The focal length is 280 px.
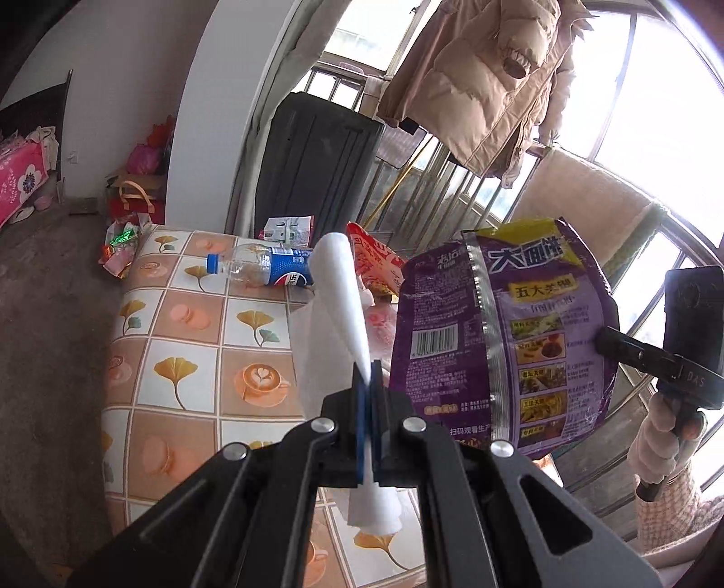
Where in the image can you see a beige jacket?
(488, 77)

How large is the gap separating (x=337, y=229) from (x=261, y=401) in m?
1.047

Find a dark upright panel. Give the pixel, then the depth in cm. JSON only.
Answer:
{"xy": [316, 158], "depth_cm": 99.8}

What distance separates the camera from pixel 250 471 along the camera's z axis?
6.2 centimetres

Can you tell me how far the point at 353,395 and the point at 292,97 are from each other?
1.101 meters

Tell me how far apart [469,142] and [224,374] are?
2.507 feet

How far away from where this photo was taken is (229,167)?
88.4 cm

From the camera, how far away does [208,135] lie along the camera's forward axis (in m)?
0.775

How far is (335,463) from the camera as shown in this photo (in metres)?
0.069

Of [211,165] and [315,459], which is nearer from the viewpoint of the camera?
[315,459]

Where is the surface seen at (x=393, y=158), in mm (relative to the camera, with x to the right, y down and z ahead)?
(179, -825, 1407)

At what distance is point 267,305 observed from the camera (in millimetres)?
407

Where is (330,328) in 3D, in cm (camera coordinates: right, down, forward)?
(-1.5, 1.1, 13.4)

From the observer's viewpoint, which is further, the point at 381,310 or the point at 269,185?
the point at 269,185

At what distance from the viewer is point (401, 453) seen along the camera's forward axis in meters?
0.073

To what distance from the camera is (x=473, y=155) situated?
0.650 metres

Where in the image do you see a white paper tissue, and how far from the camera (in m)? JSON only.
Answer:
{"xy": [339, 289], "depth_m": 0.130}

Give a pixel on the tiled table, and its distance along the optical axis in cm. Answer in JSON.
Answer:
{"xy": [181, 362], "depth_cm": 27.1}

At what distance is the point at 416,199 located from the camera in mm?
1802

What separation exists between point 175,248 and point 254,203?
2.289 feet

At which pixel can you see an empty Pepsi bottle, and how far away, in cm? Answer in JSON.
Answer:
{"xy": [264, 267], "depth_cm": 40.4}

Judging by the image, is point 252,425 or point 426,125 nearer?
point 252,425
